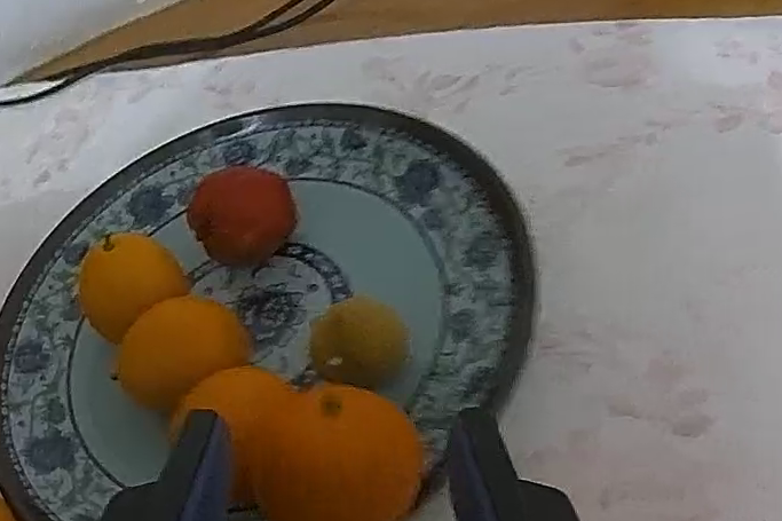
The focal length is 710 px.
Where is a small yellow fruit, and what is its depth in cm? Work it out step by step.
Location: (361, 341)
Opposite edges: (311, 328), (411, 355)
Apparent size = sqrt((411 - 311)^2 + (355 - 328)^2) = 104 px
Real size: about 2.6 cm
Depth = focal length * real size / apparent size = 710 * 2.6 / 104 = 17.8 cm
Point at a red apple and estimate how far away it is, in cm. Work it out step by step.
Location: (243, 215)
Opposite edges: (186, 216), (298, 216)
Apparent size = 298 - 186 = 112 px
Real size: about 3.5 cm
Depth = focal length * real size / apparent size = 710 * 3.5 / 112 = 22.2 cm
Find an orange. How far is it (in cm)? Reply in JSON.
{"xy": [338, 464], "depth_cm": 13.8}
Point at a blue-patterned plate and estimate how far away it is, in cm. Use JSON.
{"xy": [464, 210], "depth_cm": 21.2}
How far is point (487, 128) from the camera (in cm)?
25.5
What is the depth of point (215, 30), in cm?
37.8
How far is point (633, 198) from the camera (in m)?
0.213
